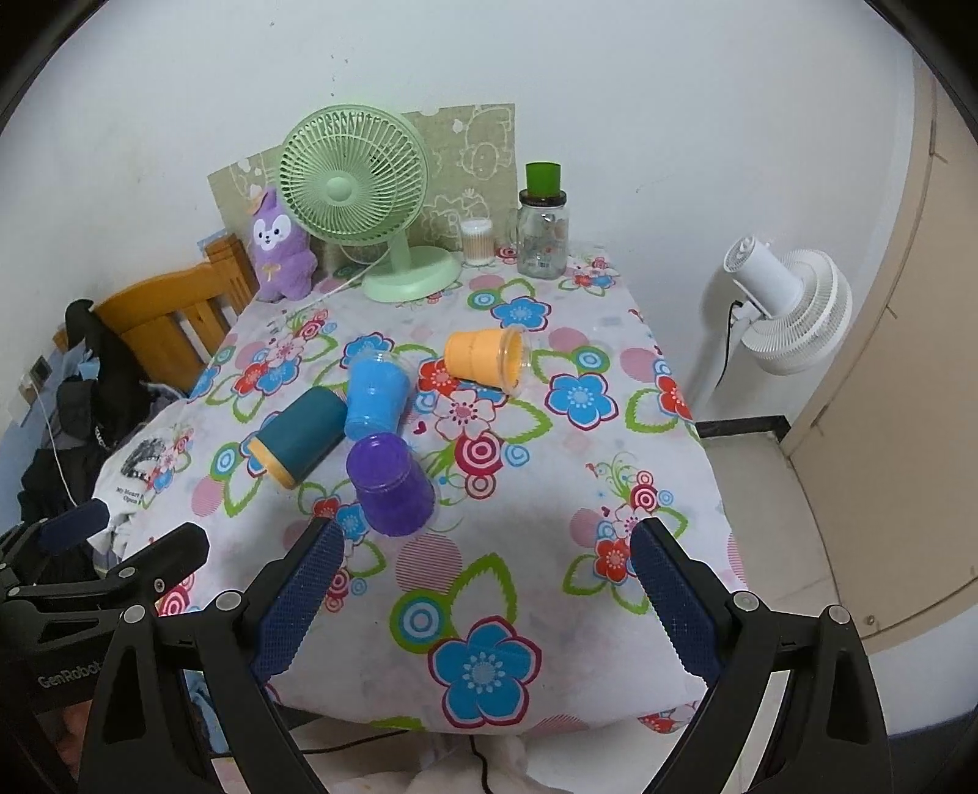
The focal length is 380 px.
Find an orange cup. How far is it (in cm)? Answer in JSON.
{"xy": [486, 359], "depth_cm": 38.3}
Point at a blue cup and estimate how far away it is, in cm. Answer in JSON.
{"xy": [375, 397], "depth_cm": 35.6}
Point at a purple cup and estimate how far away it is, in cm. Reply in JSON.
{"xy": [392, 486], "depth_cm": 26.9}
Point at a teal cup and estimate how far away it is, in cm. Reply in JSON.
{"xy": [300, 437], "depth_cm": 34.3}
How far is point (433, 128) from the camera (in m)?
0.488
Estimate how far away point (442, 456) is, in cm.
37.2
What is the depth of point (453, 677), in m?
0.238
